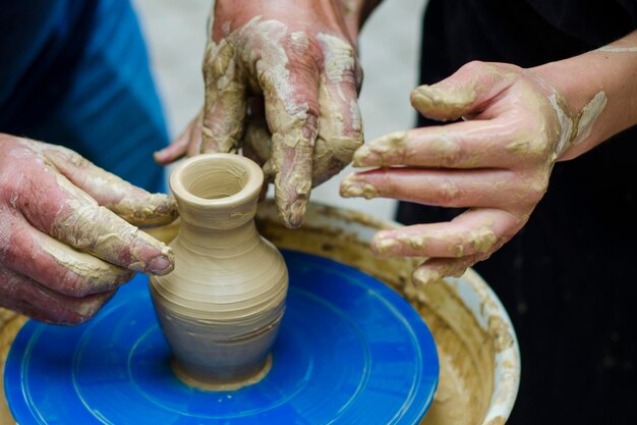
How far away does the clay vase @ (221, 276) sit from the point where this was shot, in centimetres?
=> 63.8 centimetres
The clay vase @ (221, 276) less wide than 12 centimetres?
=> yes
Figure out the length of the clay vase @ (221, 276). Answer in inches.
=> 4.9 inches
